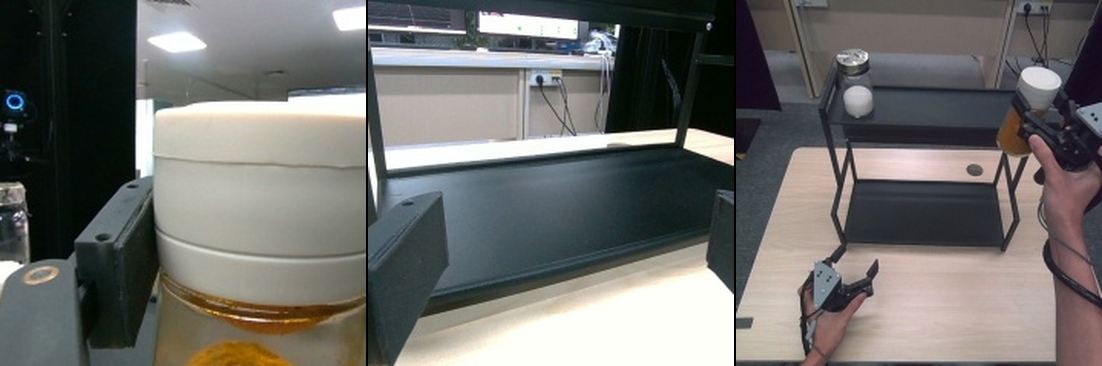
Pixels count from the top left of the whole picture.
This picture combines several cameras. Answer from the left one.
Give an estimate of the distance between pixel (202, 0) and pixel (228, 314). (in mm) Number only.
4103
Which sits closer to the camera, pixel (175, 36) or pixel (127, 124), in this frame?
pixel (127, 124)
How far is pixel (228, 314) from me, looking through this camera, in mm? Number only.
73
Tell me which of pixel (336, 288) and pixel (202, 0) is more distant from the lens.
pixel (202, 0)
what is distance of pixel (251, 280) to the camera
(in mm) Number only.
69
